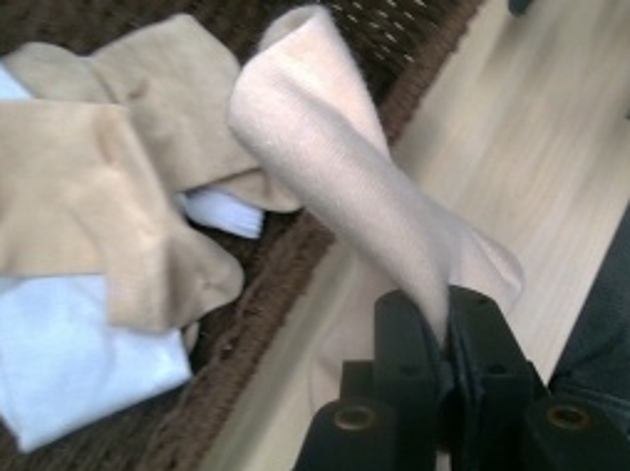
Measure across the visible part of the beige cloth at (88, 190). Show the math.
Physical size ≈ 8.2 cm
Opposite edges: (58, 274), (120, 106)
Apparent size = sqrt((120 - 58)^2 + (274 - 106)^2) = 179 px
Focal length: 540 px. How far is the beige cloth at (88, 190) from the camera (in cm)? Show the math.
Distance from the camera = focal length * physical size / apparent size = 540 * 8.2 / 179 = 24.7 cm
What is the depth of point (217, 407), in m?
0.177
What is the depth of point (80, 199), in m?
0.245
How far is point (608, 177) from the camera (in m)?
0.368
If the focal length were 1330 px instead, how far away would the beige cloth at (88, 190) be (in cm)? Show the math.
Distance from the camera = focal length * physical size / apparent size = 1330 * 8.2 / 179 = 60.9 cm
